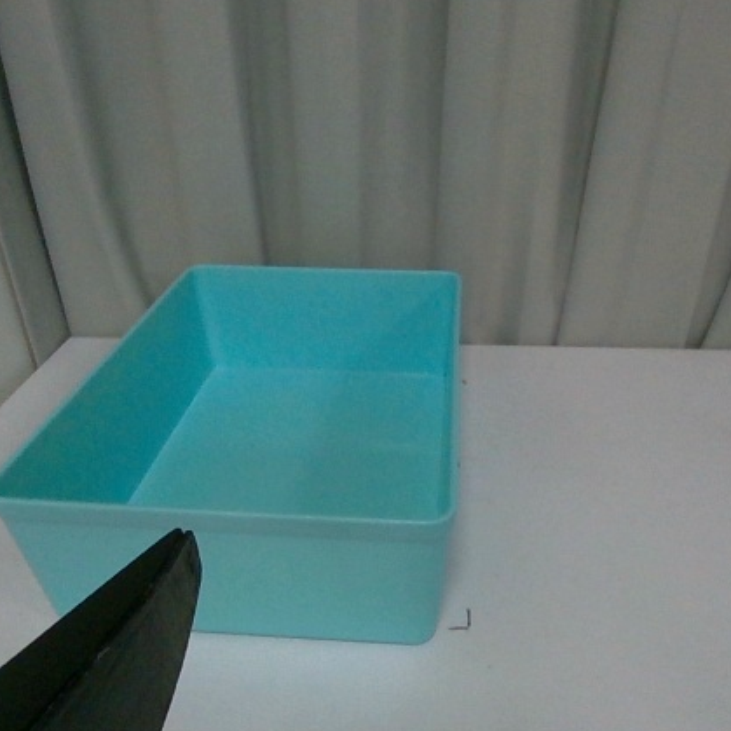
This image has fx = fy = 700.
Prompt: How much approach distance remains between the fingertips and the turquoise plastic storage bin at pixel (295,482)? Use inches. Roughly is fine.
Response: 13 in.

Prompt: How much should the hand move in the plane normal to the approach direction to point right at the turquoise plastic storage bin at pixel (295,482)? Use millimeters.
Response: 88 mm left, 242 mm down.

